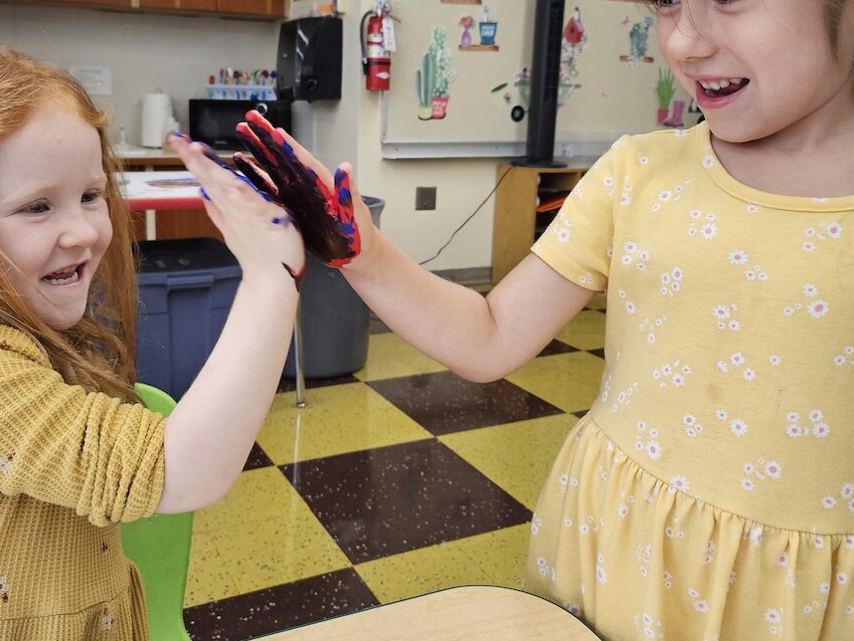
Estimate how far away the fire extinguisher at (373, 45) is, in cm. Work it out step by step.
Opposite edges: (372, 9), (378, 93)
Real span ≈ 37.3 cm
Span in pixels = √((378 - 372)² + (93 - 9)²) = 84 px
Focal length ≈ 770 px
Depth = focal length · real span / span in pixels = 770 · 37.3 / 84 = 341.9 cm
